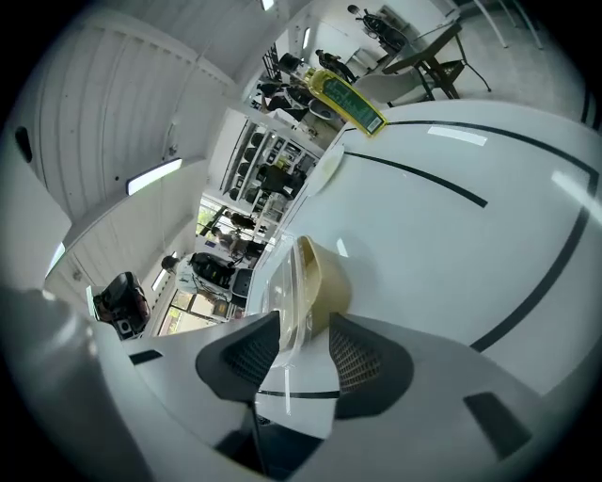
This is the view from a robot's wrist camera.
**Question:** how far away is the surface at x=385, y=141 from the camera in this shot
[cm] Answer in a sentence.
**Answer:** Relative to the camera, the surface at x=385, y=141 sits at a depth of 16.9cm.

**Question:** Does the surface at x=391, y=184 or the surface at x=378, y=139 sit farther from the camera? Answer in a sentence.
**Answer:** When the surface at x=391, y=184 and the surface at x=378, y=139 are compared by camera distance, the farther is the surface at x=378, y=139.

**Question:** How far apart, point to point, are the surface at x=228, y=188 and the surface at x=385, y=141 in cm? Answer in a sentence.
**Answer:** The surface at x=228, y=188 and the surface at x=385, y=141 sit about 415.0cm from each other.

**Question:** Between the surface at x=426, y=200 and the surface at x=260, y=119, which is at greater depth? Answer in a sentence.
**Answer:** Given the surface at x=426, y=200 and the surface at x=260, y=119, the farther one from the lens is the surface at x=260, y=119.

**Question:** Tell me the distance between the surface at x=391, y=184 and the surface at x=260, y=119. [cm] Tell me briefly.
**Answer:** Straight-line distance, the surface at x=391, y=184 to the surface at x=260, y=119: 397.6cm.

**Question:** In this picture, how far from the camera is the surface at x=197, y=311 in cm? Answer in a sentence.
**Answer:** The distance from the camera to the surface at x=197, y=311 comes out to 420.2cm.

